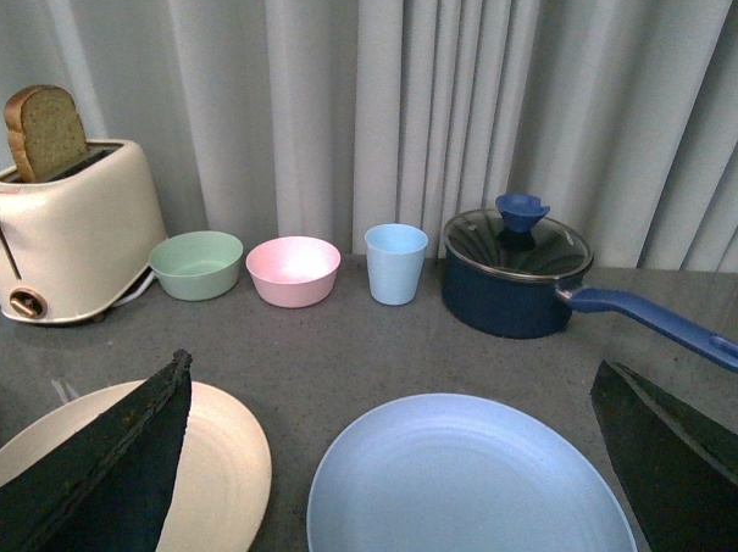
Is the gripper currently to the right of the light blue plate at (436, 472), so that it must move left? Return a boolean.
False
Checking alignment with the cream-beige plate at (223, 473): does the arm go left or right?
Pretty sure it's left.
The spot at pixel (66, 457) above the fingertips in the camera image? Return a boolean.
False.
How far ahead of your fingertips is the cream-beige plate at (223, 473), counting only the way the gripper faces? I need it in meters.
Around 0.170 m to go.
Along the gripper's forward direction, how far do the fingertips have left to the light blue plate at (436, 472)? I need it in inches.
7.0 in forward.
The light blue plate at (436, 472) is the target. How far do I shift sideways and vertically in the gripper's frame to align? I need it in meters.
You'd move 0.062 m right and 0.270 m down.
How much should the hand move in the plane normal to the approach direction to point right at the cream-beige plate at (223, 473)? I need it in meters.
Move 0.106 m left and 0.261 m down.
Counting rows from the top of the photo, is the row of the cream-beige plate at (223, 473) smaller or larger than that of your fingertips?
The row number is larger for the cream-beige plate at (223, 473).
